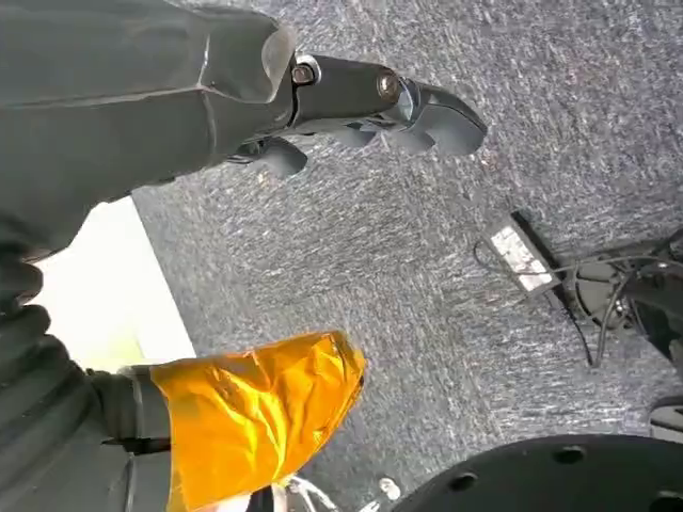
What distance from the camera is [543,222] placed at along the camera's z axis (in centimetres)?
55.7

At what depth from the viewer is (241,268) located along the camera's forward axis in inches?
38.71

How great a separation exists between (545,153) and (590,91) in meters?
0.081

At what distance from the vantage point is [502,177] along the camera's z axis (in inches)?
22.81

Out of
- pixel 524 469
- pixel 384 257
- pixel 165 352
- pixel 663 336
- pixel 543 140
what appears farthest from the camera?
pixel 165 352

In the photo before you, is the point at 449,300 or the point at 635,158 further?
the point at 449,300

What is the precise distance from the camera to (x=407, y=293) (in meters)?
0.719

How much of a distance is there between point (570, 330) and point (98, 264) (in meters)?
1.010

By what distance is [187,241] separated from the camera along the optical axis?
3.609 ft

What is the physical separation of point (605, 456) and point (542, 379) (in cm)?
55.1

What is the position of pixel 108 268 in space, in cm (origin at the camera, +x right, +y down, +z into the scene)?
(-55.2, 2.9, 110.7)

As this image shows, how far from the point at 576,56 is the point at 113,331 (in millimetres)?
1049

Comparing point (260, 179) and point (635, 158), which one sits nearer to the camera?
point (635, 158)

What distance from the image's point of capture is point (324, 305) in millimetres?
844

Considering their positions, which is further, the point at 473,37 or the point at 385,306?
the point at 385,306

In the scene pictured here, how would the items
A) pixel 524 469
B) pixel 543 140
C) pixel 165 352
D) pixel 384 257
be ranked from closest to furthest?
pixel 524 469 → pixel 543 140 → pixel 384 257 → pixel 165 352

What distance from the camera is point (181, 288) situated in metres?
1.162

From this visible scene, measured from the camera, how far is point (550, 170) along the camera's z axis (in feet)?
1.765

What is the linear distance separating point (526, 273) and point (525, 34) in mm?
287

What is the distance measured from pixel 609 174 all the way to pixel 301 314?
585 millimetres

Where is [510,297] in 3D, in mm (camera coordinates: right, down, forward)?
(230, 56, 610)

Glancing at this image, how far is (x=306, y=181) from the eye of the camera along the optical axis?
31.72 inches

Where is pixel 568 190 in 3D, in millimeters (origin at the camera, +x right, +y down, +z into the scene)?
(270, -78, 529)
